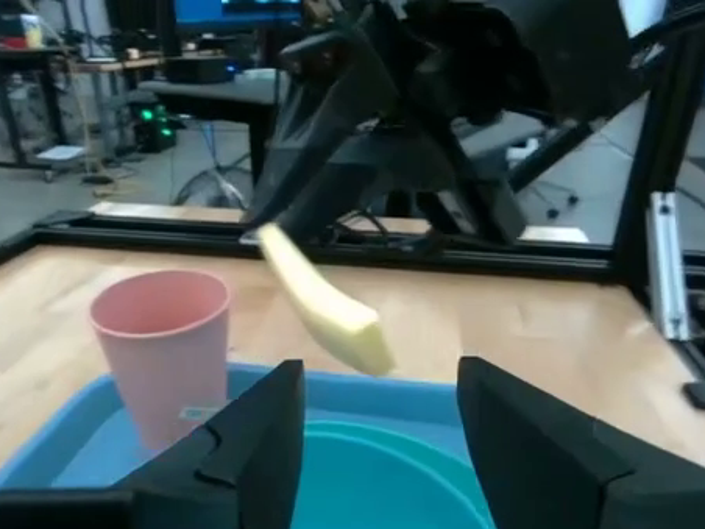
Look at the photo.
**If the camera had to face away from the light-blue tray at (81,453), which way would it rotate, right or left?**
Right

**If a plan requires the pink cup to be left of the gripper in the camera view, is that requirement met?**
Yes

